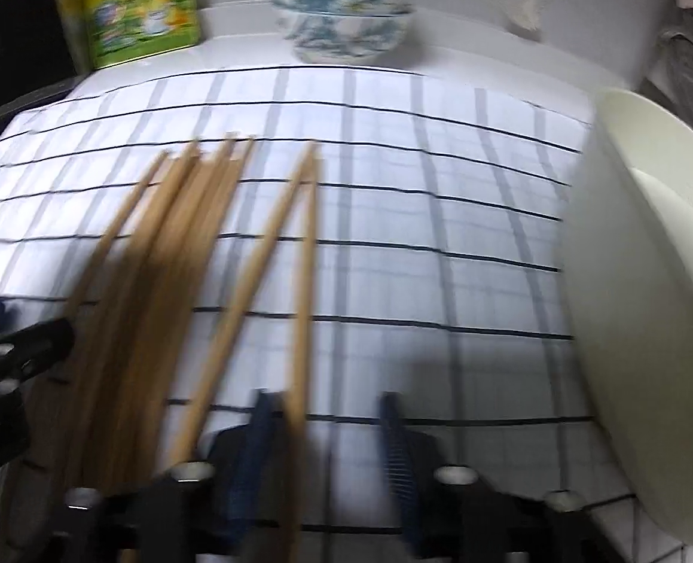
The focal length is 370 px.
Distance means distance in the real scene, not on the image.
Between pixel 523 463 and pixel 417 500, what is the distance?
75 mm

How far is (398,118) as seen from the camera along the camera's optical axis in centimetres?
22.8

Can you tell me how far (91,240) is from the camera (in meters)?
0.159

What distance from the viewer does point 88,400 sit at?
0.375 ft

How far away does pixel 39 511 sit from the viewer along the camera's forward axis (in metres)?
0.084

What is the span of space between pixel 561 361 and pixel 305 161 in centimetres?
16.6

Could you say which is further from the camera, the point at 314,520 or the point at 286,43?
the point at 286,43

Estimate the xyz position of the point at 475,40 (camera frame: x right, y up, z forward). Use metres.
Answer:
(0.150, 0.280, 0.339)

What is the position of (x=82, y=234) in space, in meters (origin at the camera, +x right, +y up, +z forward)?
(-0.142, 0.030, 0.161)

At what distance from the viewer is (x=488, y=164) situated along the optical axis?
0.215 meters

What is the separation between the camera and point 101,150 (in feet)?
0.657

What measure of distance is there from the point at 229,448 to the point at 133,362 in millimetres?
70

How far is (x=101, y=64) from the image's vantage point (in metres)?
0.300

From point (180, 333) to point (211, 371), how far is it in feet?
0.072

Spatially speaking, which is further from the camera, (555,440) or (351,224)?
(351,224)

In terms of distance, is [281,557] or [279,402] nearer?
[281,557]

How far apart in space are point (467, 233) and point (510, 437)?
0.329ft

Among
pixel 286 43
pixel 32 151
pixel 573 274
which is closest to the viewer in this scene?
pixel 573 274

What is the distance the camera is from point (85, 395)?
11.5 centimetres

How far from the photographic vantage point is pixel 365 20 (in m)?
0.224

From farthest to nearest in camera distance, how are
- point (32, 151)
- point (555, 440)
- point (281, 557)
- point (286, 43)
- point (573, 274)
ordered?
point (286, 43) → point (32, 151) → point (573, 274) → point (555, 440) → point (281, 557)

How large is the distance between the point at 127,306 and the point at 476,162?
0.689 ft

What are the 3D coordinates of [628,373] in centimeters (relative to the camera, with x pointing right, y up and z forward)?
(10.2, -2.9, 10.0)
